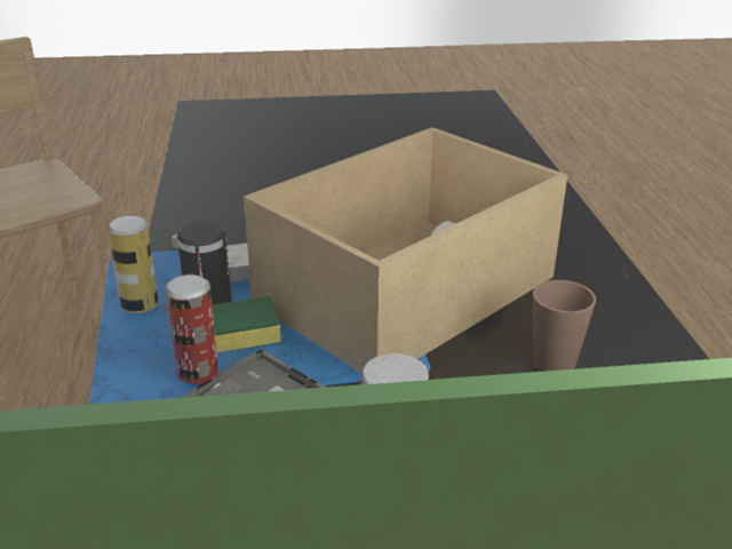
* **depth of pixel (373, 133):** 179 cm.
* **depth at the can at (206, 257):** 112 cm.
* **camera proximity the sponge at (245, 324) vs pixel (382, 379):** Pixel (382, 379).
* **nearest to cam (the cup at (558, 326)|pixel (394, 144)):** The cup at (558, 326).
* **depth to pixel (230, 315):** 112 cm.
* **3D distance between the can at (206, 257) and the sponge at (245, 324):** 11 cm.
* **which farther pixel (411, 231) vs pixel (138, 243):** Pixel (411, 231).
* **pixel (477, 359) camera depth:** 109 cm.
